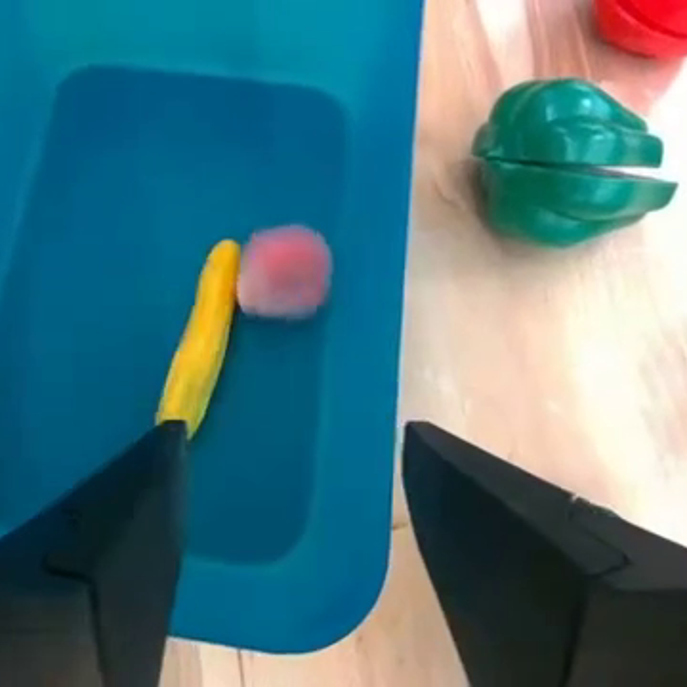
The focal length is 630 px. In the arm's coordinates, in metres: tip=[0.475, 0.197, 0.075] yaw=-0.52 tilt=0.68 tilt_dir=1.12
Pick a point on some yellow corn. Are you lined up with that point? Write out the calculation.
Yellow corn: pixel (193, 371)
Where the gripper would land if lowered straight down: (303, 487)
Error right in the picture ≈ -0.032 m
Error up in the picture ≈ 0.032 m
Picture right, in the arm's axes = (cos(yaw), sin(yaw)) = (cos(-0.52), sin(-0.52)) = (0.868, -0.497)
Picture up, in the arm's axes = (-sin(yaw), cos(yaw)) = (0.497, 0.868)
Move = error right * picture right + error up * picture up = -0.032 * (0.868, -0.497) + 0.032 * (0.497, 0.868) = (-0.012, 0.044) m
Goal = tip + move = (0.475, 0.197) + (-0.012, 0.044) = (0.463, 0.241) m
Length of the move = sqrt((-0.012)^2 + 0.044^2) = 0.046 m
Lined up (within 0.02 m)? 0.046 >= 0.02, so no
